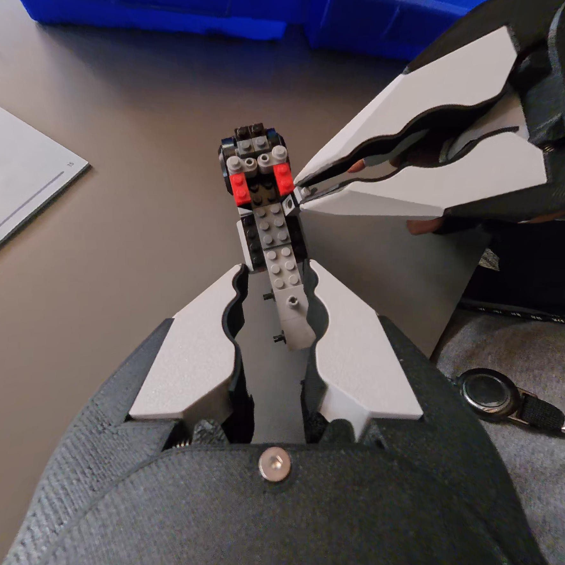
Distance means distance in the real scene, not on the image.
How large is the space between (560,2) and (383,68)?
0.660 ft

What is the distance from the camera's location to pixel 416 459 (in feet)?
0.18

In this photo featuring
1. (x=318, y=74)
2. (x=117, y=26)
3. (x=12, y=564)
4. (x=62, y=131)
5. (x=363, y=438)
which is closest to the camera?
(x=12, y=564)

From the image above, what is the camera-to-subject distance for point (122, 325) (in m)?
0.14

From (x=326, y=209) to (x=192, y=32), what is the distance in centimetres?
20.8

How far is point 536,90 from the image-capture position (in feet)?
0.39

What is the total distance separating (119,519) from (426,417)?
0.07 metres

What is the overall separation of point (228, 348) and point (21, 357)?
0.12 meters

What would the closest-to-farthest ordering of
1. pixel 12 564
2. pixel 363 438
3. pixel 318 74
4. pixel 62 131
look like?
pixel 12 564, pixel 363 438, pixel 62 131, pixel 318 74

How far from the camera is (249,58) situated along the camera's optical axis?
0.23 m

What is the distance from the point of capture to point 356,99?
25.2 cm

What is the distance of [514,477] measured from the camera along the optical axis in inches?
5.58

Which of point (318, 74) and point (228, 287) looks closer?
point (228, 287)

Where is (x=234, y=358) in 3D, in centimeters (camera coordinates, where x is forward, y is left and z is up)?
(7.6, 1.5, -2.3)

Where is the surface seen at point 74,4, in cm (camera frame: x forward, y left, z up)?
(16.9, 13.6, 18.0)

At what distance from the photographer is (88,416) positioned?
0.06 m

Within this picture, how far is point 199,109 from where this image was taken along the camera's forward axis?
0.20 m

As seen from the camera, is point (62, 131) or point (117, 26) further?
point (117, 26)

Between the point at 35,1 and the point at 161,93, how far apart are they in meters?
0.08

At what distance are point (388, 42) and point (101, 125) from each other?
0.26 meters

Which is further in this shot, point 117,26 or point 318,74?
point 318,74

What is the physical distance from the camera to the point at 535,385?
16.9cm

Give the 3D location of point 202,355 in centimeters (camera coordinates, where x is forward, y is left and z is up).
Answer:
(7.6, 2.5, -2.3)
